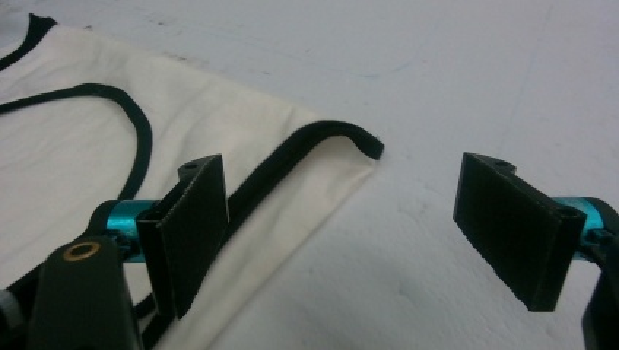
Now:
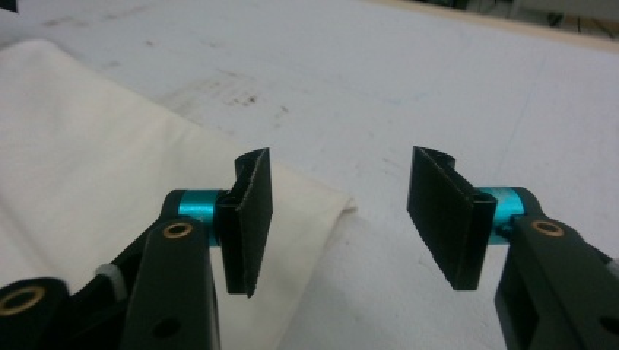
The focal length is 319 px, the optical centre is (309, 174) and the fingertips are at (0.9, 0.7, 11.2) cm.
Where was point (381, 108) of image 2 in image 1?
[356, 86]
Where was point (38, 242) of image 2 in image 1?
out of view
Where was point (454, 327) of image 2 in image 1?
out of view
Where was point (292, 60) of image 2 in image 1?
[252, 34]
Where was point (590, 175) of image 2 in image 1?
[611, 157]
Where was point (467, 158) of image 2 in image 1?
[461, 141]
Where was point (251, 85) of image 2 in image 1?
[203, 70]
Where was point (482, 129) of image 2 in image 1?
[478, 102]
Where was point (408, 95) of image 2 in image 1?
[388, 66]
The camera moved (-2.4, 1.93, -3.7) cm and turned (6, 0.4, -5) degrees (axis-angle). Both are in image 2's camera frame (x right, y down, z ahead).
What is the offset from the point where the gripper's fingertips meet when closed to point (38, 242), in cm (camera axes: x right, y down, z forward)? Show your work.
Match in image 1: out of view, so can't triangulate
Depth by eye ≈ 17.2 cm
Right of the camera ≈ -14.8 cm
Down from the camera ≈ 3.7 cm
From the fingertips = (right, down, depth) - fingertips = (-14.8, 3.7, 17.2) - (0.9, 0.7, 11.2) = (-15.7, 3.0, 6.0) cm
Is that point where the fingertips would close? no
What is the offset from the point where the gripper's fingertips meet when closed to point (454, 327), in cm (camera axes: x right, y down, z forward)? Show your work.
Match in image 1: out of view, so can't triangulate
Depth by eye ≈ 13.7 cm
Right of the camera = (x - centre x) × depth / focal length = (454 - 309) × 13.7 / 319 = 6.2 cm
Down from the camera = (y - centre y) × depth / focal length = (327 - 174) × 13.7 / 319 = 6.6 cm
From the fingertips = (right, down, depth) - fingertips = (6.2, 6.6, 13.7) - (0.9, 0.7, 11.2) = (5.3, 5.9, 2.5) cm
Is that point where the fingertips would close? no
